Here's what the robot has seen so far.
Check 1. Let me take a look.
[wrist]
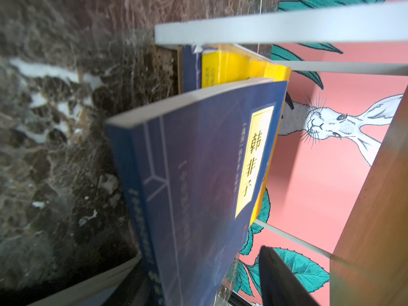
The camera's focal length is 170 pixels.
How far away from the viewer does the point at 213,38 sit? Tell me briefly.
Maybe 0.10 meters.
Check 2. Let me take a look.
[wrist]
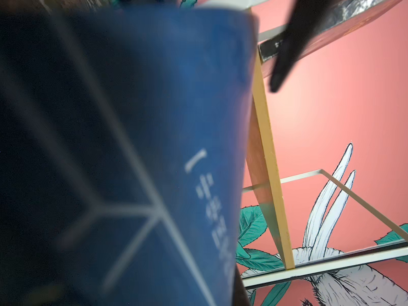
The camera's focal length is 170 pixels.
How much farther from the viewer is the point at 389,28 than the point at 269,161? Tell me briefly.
by 0.26 meters
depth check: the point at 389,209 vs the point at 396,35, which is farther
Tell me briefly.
The point at 389,209 is the more distant one.
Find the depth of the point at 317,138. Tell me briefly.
0.52 meters or so.
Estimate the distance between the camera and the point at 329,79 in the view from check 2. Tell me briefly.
0.47 meters, roughly.
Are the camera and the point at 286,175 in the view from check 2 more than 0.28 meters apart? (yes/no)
yes
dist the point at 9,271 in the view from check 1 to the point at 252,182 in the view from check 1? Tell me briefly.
Estimated: 0.16 meters.
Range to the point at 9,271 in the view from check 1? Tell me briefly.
Estimated at 0.09 meters.
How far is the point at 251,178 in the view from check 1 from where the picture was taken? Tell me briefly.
The depth is 0.15 meters.
